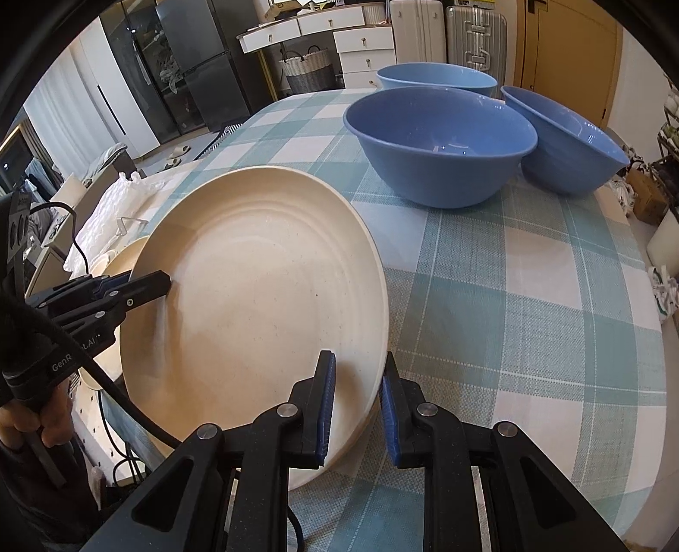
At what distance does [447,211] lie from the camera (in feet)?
0.822

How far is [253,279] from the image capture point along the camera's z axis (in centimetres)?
17.1

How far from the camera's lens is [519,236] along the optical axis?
22.2 centimetres

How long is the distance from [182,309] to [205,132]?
335.5cm

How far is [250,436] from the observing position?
0.061 meters

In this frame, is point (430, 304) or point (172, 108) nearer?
point (430, 304)

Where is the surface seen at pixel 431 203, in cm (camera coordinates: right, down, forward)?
(8.5, -6.9, 22.9)

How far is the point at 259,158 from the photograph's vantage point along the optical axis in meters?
0.376

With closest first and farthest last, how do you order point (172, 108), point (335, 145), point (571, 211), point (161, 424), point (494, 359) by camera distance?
point (161, 424) < point (494, 359) < point (571, 211) < point (335, 145) < point (172, 108)

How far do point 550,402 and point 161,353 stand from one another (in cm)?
29.8

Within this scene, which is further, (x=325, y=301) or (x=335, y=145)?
(x=335, y=145)

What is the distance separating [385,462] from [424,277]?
0.493 ft

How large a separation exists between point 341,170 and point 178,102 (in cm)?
344.4

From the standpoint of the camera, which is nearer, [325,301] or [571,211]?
[325,301]

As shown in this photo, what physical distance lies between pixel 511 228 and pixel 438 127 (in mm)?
158

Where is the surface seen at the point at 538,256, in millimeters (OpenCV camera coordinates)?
(195, -23, 205)

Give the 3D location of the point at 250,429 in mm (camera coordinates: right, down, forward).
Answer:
(-27, 44, 64)

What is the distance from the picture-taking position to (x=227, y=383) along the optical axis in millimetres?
148

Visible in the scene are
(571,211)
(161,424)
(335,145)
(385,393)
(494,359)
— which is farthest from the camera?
(335,145)

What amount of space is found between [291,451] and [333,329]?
0.269 ft

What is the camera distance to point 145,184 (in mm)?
738

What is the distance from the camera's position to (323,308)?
0.484ft

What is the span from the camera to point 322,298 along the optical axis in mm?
150
